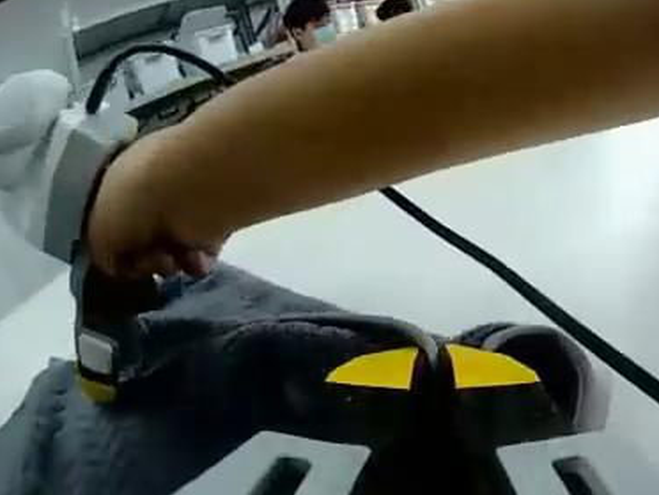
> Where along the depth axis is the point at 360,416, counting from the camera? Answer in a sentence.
In this image, the depth of the point at 360,416 is roughly 8.2 cm.
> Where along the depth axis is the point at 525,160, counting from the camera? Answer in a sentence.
In this image, the depth of the point at 525,160 is roughly 28.9 cm.
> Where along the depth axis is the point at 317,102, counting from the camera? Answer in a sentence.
In this image, the depth of the point at 317,102 is roughly 9.2 cm.
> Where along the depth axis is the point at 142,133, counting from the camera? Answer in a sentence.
In this image, the depth of the point at 142,133 is roughly 238.1 cm.
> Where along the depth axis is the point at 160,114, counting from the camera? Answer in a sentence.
In this image, the depth of the point at 160,114 is roughly 245.8 cm.
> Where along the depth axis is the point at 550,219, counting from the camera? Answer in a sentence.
In this image, the depth of the point at 550,219 is roughly 19.5 cm.
